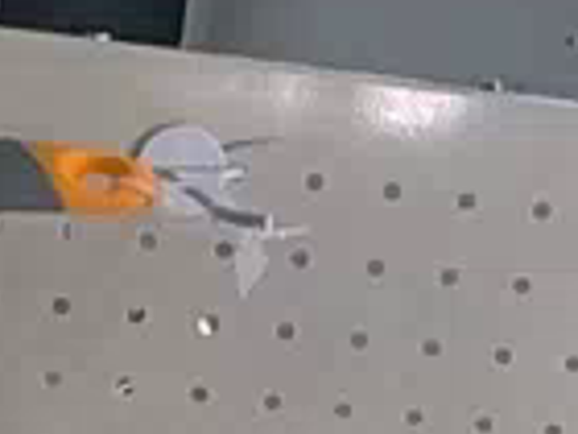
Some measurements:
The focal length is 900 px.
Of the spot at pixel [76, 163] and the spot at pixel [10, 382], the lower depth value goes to the spot at pixel [76, 163].
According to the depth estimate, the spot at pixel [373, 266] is 35.4 centimeters from the camera.
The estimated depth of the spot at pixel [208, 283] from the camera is 34.1 centimeters.
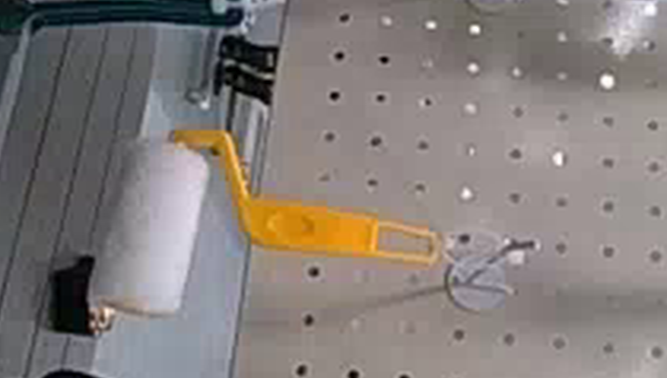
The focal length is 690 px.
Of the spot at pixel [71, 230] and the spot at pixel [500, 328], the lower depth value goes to the spot at pixel [500, 328].
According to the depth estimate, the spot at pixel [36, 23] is 36.9 centimeters from the camera.
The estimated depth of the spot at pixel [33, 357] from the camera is 73.0 centimeters.
